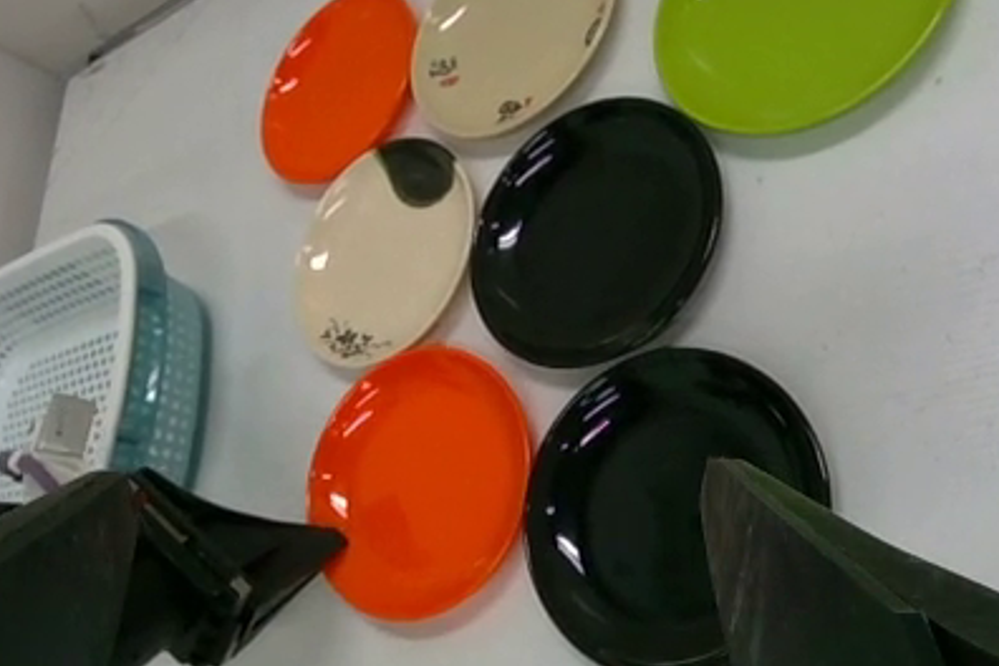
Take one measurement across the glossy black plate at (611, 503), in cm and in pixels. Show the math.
Real size: about 14.8 cm
Opposite edges: (578, 646), (750, 367)
Size in the image = sqrt((750 - 578)^2 + (646 - 367)^2) = 328 px
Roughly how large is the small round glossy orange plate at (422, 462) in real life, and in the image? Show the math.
Real size: about 15.0 cm
Opposite edges: (418, 349), (418, 619)
Size in the image = 619 - 349 = 270 px
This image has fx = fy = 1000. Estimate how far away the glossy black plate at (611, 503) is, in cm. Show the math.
Depth = focal length * real size / size in the image = 1000 * 14.8 / 328 = 45.1 cm
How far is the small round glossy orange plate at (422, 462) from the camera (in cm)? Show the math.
Depth = focal length * real size / size in the image = 1000 * 15.0 / 270 = 55.6 cm
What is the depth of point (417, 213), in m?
0.622
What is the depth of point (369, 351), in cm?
60.9
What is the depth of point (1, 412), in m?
0.891
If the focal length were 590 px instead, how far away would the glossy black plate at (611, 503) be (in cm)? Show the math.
Depth = focal length * real size / size in the image = 590 * 14.8 / 328 = 26.6 cm
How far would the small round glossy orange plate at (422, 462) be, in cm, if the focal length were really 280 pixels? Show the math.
Depth = focal length * real size / size in the image = 280 * 15.0 / 270 = 15.6 cm
